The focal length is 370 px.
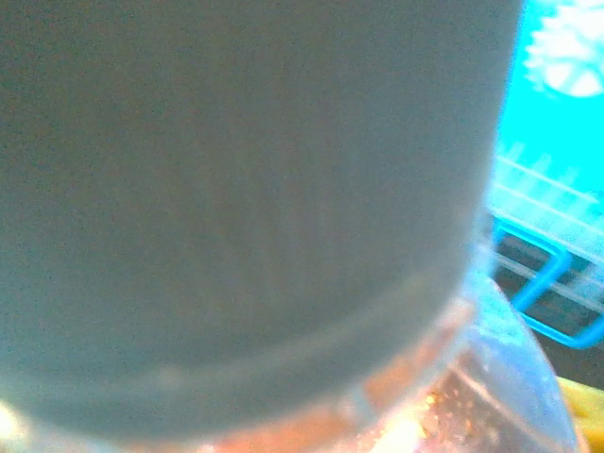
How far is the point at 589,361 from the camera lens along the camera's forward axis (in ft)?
1.820
